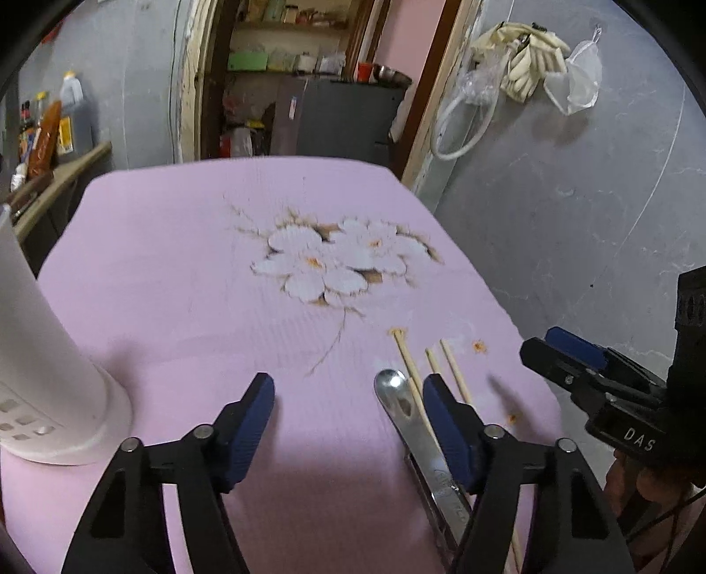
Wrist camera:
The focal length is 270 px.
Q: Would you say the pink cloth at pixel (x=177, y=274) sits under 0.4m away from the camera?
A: yes
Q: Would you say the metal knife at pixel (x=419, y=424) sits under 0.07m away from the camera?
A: no
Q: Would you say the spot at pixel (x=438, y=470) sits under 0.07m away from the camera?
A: no
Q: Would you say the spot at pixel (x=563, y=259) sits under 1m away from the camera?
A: yes
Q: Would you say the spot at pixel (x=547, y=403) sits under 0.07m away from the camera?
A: no
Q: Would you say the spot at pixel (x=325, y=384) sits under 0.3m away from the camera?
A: yes
